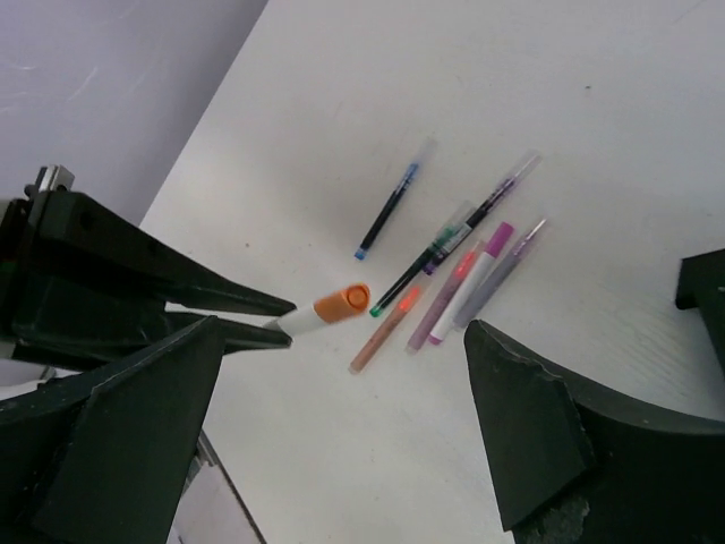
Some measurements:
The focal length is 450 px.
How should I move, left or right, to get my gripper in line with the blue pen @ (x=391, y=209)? Right
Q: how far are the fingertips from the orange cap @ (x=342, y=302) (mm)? 33 mm
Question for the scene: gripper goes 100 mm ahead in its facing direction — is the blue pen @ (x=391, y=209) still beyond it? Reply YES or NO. YES
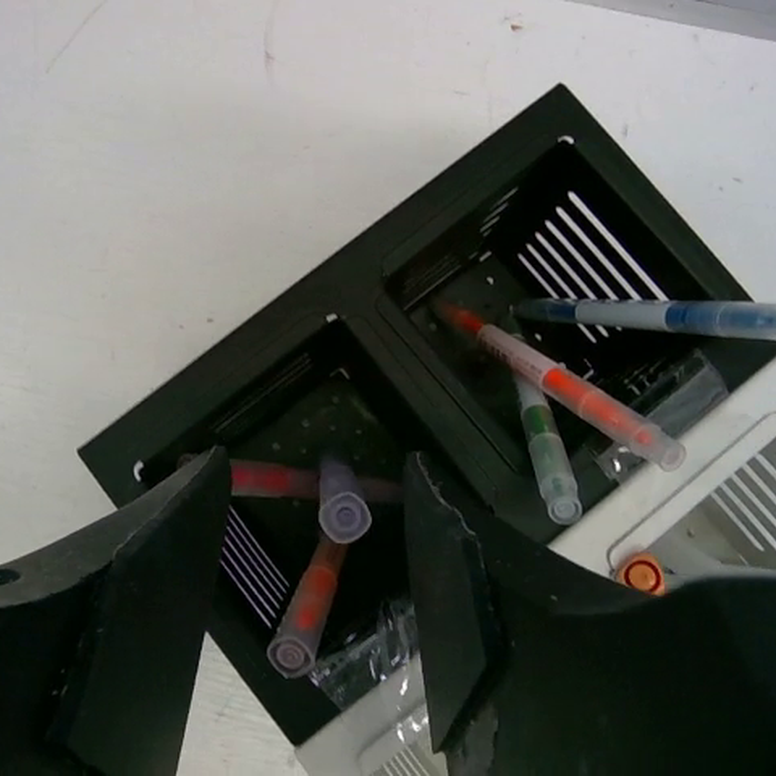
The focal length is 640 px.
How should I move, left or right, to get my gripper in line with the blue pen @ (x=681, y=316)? Right
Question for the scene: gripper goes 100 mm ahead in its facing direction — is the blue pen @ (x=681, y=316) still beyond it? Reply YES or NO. NO
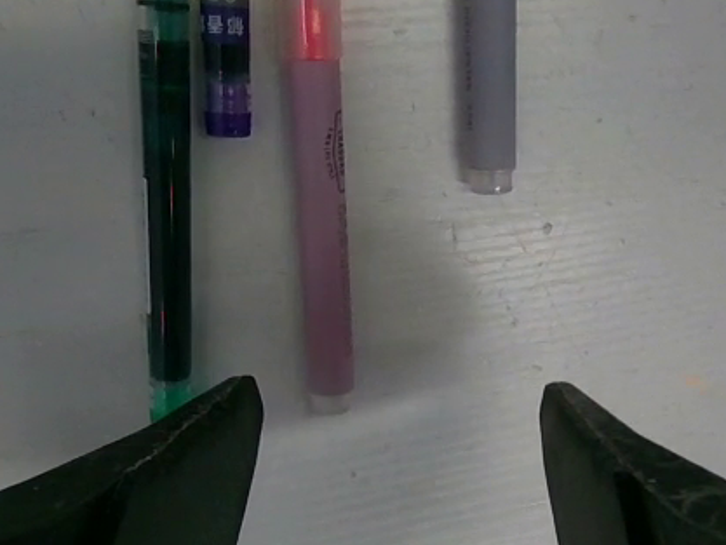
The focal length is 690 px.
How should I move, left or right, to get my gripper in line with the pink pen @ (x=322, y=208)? Left
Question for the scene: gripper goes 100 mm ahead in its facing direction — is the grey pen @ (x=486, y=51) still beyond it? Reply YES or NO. NO
